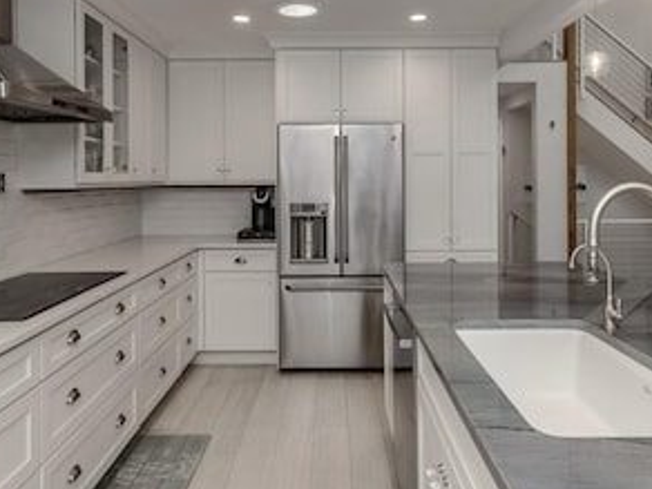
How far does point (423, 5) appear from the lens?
348cm

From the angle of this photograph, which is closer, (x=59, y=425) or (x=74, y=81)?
(x=59, y=425)

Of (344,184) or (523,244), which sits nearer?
(344,184)

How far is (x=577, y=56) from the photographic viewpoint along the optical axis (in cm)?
550

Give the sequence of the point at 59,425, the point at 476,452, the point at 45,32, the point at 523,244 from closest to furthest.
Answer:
the point at 476,452 < the point at 59,425 < the point at 45,32 < the point at 523,244

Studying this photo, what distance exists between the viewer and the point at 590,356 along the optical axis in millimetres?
1761

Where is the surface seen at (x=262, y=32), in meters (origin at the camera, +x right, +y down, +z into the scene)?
(-0.42, -1.52, 4.17)

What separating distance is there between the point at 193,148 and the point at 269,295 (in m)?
1.32

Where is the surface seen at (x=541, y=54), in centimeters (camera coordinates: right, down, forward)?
(229, -201, 584)

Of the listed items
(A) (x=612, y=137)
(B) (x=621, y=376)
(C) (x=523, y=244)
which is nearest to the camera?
(B) (x=621, y=376)

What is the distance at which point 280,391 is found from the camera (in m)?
4.05

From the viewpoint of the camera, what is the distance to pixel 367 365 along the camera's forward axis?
4325 mm

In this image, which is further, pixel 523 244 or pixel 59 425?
pixel 523 244

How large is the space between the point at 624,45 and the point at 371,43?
3600mm

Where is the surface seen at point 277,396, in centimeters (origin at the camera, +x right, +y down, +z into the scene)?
(-27, 95, 397)

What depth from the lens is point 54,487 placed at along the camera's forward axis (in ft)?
7.71

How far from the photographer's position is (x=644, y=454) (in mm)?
958

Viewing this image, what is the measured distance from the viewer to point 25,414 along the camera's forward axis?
2137 millimetres

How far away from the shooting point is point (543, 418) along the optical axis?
5.68 ft

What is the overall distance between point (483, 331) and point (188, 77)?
3642mm

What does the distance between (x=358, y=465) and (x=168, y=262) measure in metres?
1.66

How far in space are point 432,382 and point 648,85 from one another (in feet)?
20.7

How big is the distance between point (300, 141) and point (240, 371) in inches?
67.6
